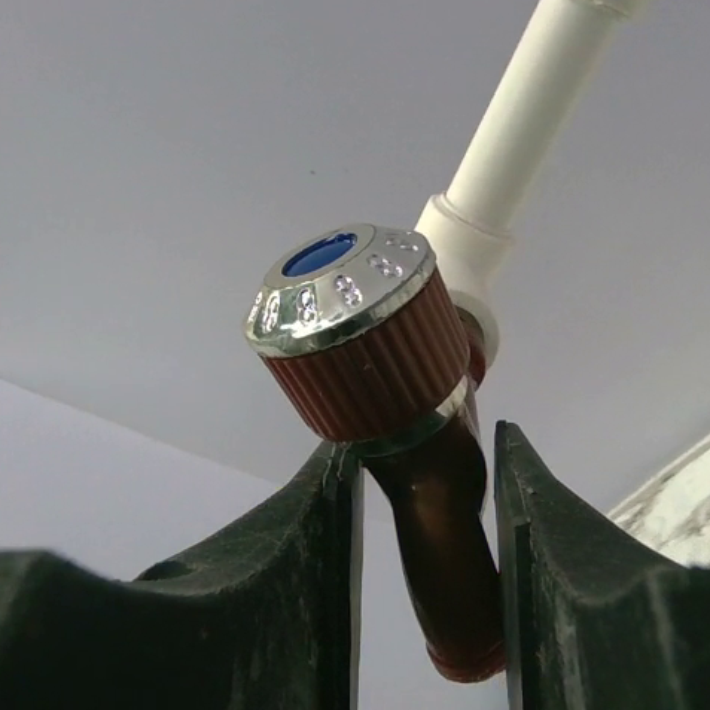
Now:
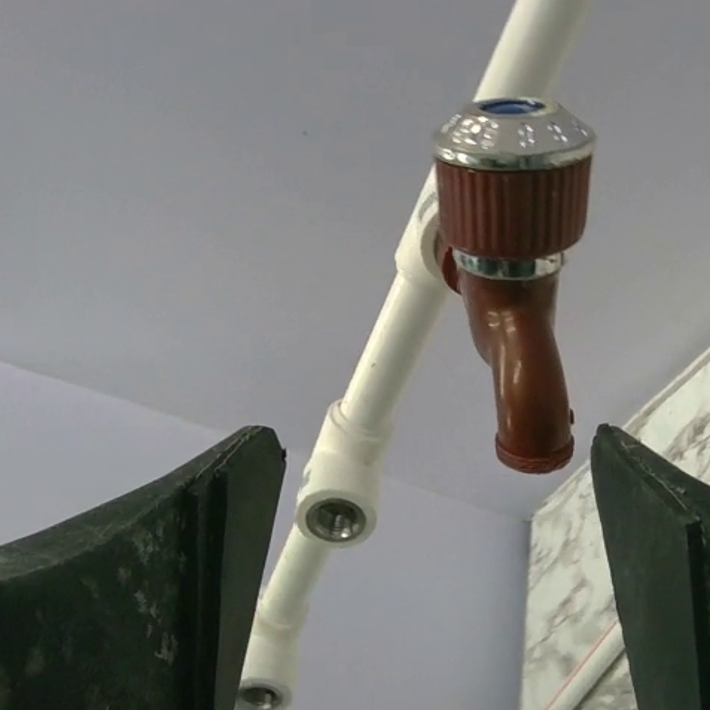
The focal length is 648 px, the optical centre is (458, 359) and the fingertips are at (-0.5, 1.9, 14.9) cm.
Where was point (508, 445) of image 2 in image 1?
[438, 656]
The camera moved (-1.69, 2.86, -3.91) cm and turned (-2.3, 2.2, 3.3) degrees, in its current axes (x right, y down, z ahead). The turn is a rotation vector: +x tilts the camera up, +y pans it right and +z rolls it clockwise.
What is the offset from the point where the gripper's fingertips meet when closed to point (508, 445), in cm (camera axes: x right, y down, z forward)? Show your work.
In image 1: (438, 656)
Lens distortion: small
Corrected for the turn = (438, 656) rotated by (2.3, -2.2, -3.3) degrees = (430, 627)
Parallax in y = 627 - 445 = 182 px
Pixels from centre = 627 - 359 = 268 px
Depth = (focal length * move down - pixels from centre * move ahead) / parallax = (648 * 2.86 - 268 * (-3.91)) / 182 = (1853.28 - (-1047.88)) / 182 = 2901.16 / 182 = 15.9 cm
Right of the camera = (x - centre x) * depth / focal length = (508 - 458) * 15.9 / 648 = 1.2 cm
Down from the camera = (y - centre y) * depth / focal length = (445 - 359) * 15.9 / 648 = 2.1 cm
Offset = (right, down, depth) - fingertips = (1.2, 2.1, 15.9) - (-0.5, 1.9, 14.9) = (1.7, 0.2, 1.0) cm
Between the fingers? yes
